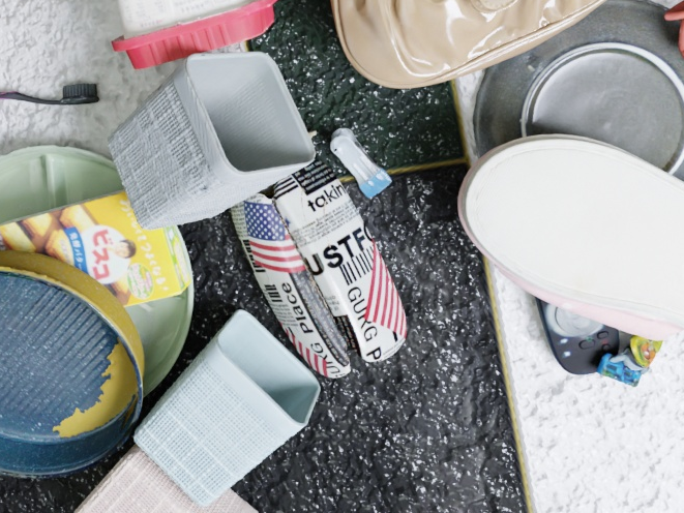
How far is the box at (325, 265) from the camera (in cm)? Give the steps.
Edge pixels: (281, 181), (376, 363)
True size ≈ 15.8 cm
Size in pixels = √((376 − 281)² + (363 − 181)²) = 205 px
Focal length ≈ 950 px
Depth = focal length × true size / size in pixels = 950 × 15.8 / 205 = 73.2 cm
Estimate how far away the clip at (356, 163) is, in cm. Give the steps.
Edge pixels: (334, 131), (382, 191)
True size ≈ 5.9 cm
Size in pixels = √((382 − 334)² + (191 − 131)²) = 77 px
Depth = focal length × true size / size in pixels = 950 × 5.9 / 77 = 72.8 cm
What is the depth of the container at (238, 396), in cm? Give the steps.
Edge pixels: (164, 473), (288, 349)
True size ≈ 13.4 cm
Size in pixels = √((288 − 164)² + (473 − 349)²) = 175 px
Depth = focal length × true size / size in pixels = 950 × 13.4 / 175 = 72.7 cm
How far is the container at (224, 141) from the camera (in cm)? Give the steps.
Edge pixels: (119, 175), (291, 95)
True size ≈ 13.5 cm
Size in pixels = √((291 − 119)² + (175 − 95)²) = 190 px
Depth = focal length × true size / size in pixels = 950 × 13.5 / 190 = 67.5 cm
